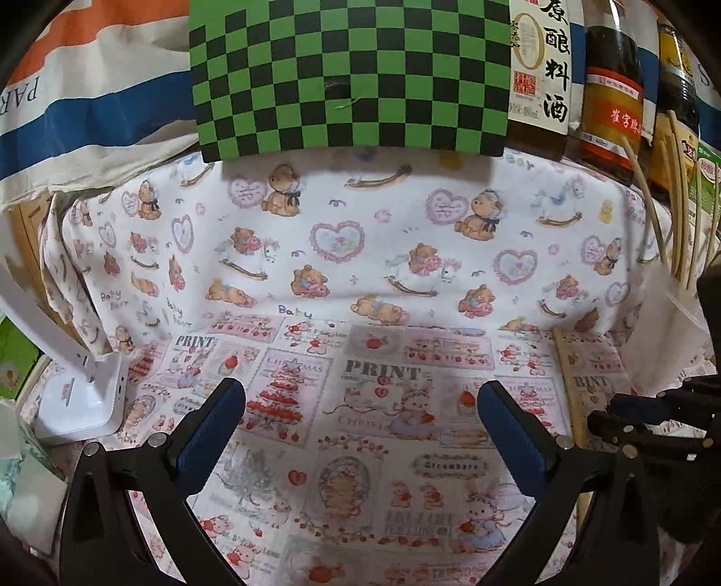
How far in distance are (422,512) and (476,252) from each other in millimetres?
170

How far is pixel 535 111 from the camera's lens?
132 millimetres

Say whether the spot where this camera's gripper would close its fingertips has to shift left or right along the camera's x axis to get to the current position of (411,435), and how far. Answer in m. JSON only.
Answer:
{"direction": "right", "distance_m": 0.032}

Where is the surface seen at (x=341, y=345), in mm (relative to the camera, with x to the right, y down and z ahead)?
(-14, 35, 213)

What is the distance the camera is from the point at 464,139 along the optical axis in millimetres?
117

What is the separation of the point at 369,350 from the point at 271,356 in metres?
0.08

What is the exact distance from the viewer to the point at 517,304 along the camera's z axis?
20.4 cm

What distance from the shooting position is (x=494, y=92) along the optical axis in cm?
9.6

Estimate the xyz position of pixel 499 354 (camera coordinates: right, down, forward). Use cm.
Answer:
(11.4, 4.3, 20.0)

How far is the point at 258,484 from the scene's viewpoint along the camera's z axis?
0.12 m

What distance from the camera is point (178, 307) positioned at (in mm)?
232

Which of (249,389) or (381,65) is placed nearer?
(381,65)

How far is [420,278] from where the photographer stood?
20.0cm

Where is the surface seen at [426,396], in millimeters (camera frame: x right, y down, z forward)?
(45, 64, 174)

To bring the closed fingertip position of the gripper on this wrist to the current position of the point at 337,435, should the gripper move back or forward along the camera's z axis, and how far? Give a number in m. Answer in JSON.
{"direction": "forward", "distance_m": 0.023}

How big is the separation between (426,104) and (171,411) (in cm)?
25.5

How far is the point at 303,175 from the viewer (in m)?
0.16

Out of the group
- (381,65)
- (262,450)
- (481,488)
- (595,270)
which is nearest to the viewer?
(381,65)

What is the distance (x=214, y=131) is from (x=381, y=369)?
0.631 feet

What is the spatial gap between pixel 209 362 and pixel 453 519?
0.20m

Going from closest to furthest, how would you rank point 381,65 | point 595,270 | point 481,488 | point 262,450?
1. point 381,65
2. point 481,488
3. point 262,450
4. point 595,270

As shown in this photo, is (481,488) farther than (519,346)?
No

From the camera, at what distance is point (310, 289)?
0.21 meters

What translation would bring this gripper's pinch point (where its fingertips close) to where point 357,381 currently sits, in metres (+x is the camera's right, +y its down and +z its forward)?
(-0.001, 0.021, 0.057)

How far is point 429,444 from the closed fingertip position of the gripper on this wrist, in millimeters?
68

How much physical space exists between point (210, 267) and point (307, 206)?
10.2 centimetres

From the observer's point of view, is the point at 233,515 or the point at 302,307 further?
the point at 302,307
